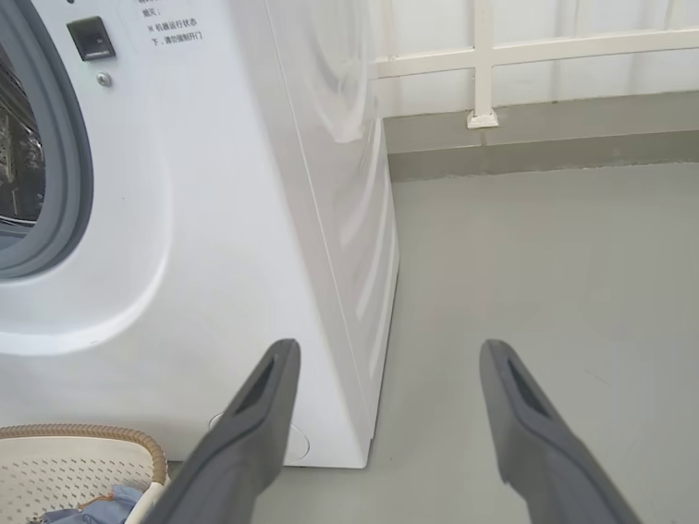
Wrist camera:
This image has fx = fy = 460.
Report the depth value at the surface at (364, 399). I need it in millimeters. Estimated at 471 millimeters.
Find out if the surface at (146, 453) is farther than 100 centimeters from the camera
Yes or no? no
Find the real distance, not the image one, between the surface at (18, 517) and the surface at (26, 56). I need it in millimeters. My estimate is 499 millimeters.
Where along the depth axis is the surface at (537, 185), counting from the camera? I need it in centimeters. Roughly 93 centimeters.
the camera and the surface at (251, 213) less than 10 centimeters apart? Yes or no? no
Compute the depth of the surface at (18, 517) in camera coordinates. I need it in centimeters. Depth: 50 centimeters.
